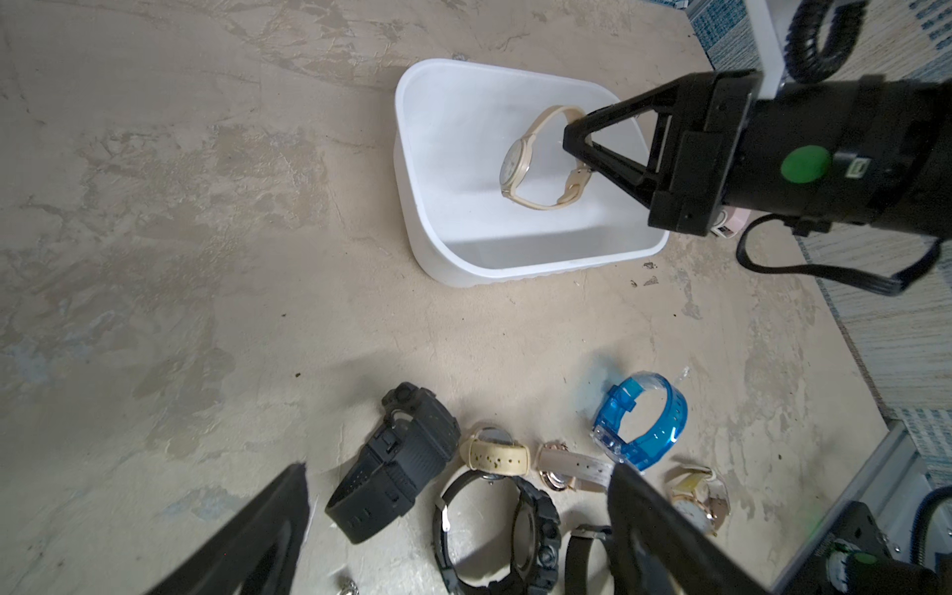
Which way, left or right, should the blue watch at (646, 449) be pushed, as seen from the camera, to bring it to the middle of the picture?
Left.
Which of the two gets the larger horizontal pixel coordinate, the blue watch at (646, 449) or the black watch at (408, 451)?
The blue watch.
